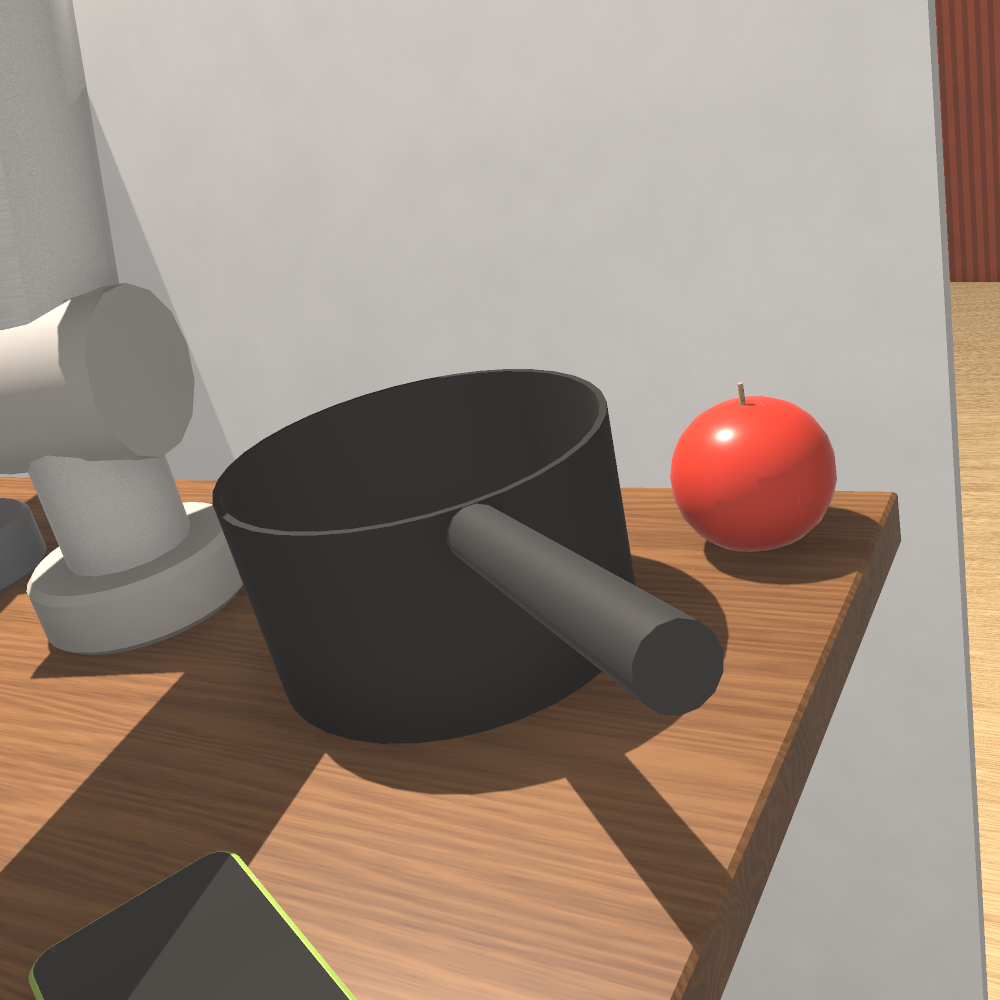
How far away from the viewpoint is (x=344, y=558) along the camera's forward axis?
1.314 ft

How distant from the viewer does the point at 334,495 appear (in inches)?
21.50

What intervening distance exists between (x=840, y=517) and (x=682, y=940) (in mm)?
264

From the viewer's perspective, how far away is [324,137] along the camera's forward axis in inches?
28.40

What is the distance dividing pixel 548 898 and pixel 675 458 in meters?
0.226

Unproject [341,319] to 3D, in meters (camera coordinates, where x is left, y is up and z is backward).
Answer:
(0.112, 0.128, -0.784)

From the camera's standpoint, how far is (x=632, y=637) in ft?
0.786

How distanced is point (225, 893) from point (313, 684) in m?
0.096

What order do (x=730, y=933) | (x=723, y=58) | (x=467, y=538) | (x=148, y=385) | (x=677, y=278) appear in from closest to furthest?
(x=730, y=933), (x=467, y=538), (x=148, y=385), (x=723, y=58), (x=677, y=278)

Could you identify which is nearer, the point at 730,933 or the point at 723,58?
the point at 730,933

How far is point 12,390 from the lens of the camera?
518 mm

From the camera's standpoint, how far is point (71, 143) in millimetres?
529

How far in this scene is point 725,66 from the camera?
0.584 meters

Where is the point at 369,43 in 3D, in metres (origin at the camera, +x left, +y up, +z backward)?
(0.080, 0.278, -0.675)

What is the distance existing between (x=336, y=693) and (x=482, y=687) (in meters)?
0.059

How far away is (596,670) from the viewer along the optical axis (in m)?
0.449

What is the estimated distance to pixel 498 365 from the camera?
0.738 m

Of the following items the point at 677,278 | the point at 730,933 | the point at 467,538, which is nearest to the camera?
the point at 730,933

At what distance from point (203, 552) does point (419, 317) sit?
256 mm

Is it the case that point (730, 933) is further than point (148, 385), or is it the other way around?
point (148, 385)

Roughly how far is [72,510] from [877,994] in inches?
26.82

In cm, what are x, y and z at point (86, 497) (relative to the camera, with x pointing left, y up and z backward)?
(20.5, 0.1, -54.8)
